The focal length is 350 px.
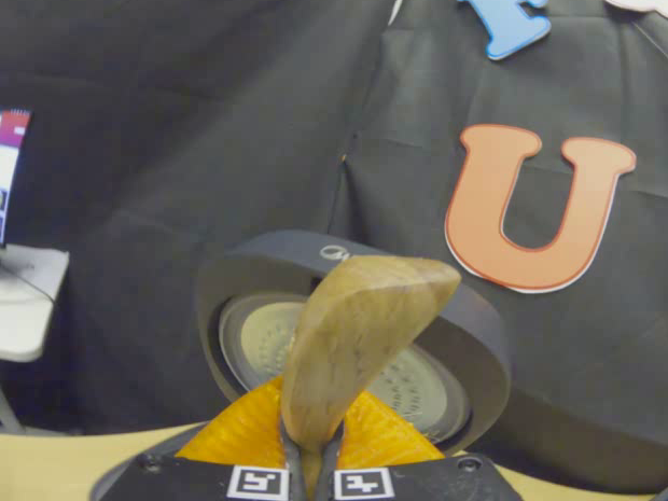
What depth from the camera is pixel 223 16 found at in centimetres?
72.7

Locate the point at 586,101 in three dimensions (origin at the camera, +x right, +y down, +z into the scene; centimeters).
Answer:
(44.7, -28.7, 44.8)

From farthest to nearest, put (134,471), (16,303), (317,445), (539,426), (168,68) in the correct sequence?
(168,68) → (16,303) → (539,426) → (317,445) → (134,471)

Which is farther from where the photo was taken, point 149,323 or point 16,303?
point 149,323

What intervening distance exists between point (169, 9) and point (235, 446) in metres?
1.057

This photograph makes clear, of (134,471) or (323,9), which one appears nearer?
(134,471)

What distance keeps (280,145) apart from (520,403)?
2.502 feet

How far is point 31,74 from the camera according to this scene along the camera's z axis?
56.1cm

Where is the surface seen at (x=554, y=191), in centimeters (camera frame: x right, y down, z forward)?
(36.8, -11.0, 50.2)

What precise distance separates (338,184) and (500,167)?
43.6 centimetres

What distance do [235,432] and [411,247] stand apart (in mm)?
661

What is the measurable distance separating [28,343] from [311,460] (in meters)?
0.617

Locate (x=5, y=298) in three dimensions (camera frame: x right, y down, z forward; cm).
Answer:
(-67.8, 11.8, 49.1)

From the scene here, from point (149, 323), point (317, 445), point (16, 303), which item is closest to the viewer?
point (317, 445)

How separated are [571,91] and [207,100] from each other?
0.843m

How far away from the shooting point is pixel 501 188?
58.1 centimetres

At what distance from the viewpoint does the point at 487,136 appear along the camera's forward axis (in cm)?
61.0

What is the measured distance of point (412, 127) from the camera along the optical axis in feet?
2.491

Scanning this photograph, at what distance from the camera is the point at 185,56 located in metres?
0.739

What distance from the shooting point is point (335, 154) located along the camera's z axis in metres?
0.890

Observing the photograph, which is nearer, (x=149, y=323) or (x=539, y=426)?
(x=539, y=426)

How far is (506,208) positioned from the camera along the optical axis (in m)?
0.568

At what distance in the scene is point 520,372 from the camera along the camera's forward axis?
1.619 ft
